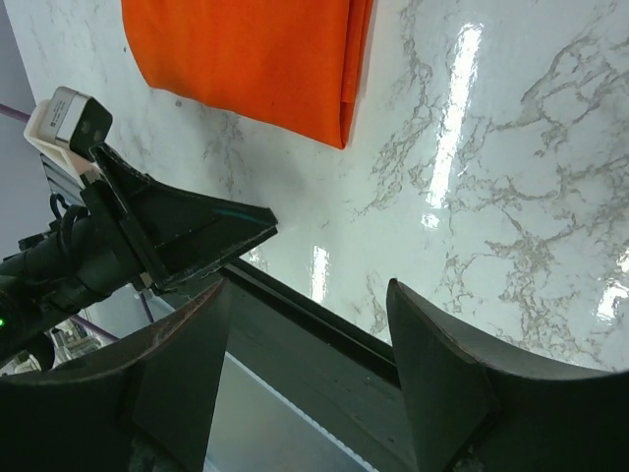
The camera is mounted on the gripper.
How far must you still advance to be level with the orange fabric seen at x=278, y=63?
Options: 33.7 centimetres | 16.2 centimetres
16.2 centimetres
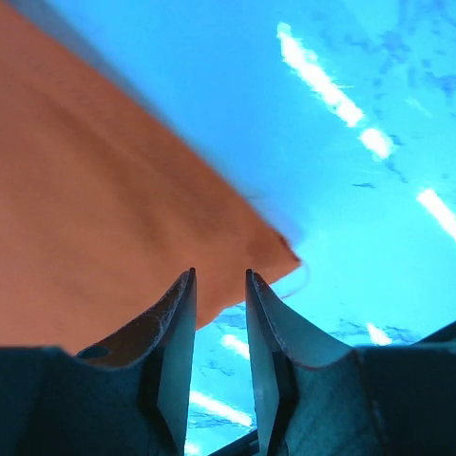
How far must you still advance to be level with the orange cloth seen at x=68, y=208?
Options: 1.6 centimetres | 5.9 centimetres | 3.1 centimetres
3.1 centimetres
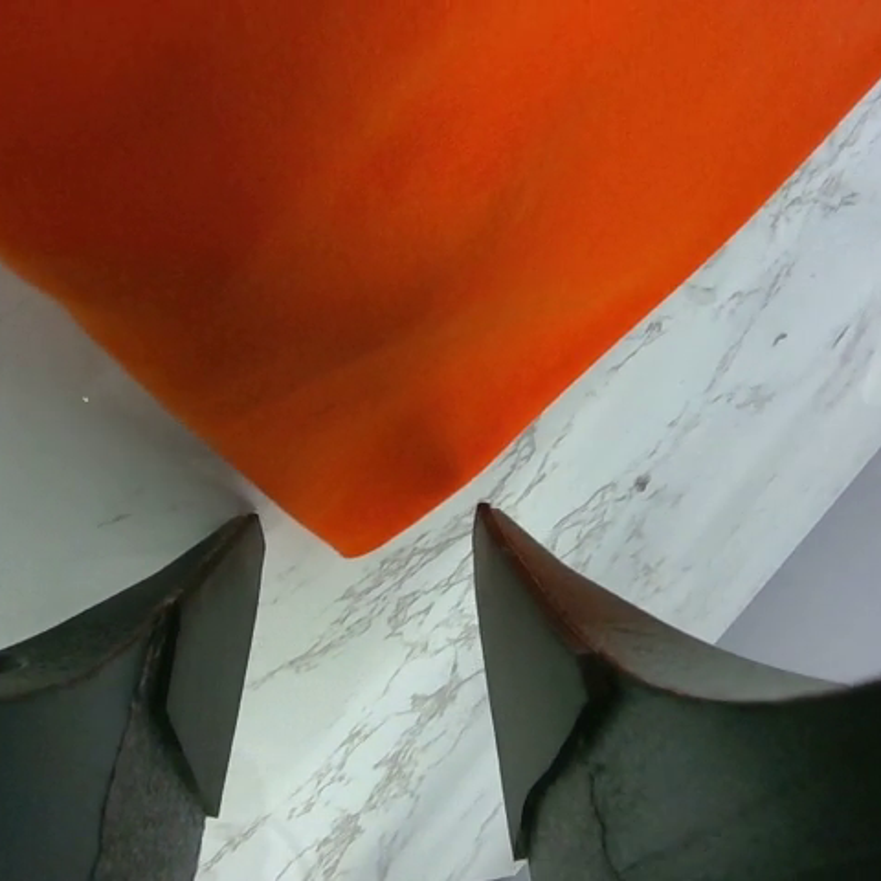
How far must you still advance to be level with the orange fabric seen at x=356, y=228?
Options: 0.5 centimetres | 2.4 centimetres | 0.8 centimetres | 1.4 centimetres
2.4 centimetres
